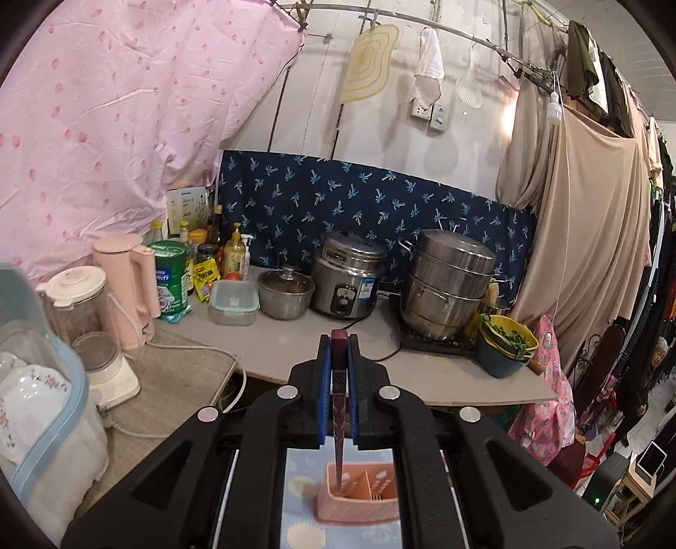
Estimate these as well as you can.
1. Say the depth of the spot at pixel (149,285). Measure in cm. Digits only.
43.0
2. Work out how far the spot at pixel (382,235) is from the spot at pixel (283,293). Measure in cm. Digits only.
50.1
3. The spot at pixel (290,419) — depth? Measure in cm. Digits only.
6.7
4. what's the real distance the spot at pixel (149,285) to the spot at pixel (259,62)
Measure in cm. Digits only.
92.9
5. Say which is nearer to the lens: the spot at pixel (382,235) or the spot at pixel (307,291).
spot at pixel (307,291)
6. At what distance from the camera does the spot at pixel (259,62) appear? Measure in cm. Digits only.
74.8
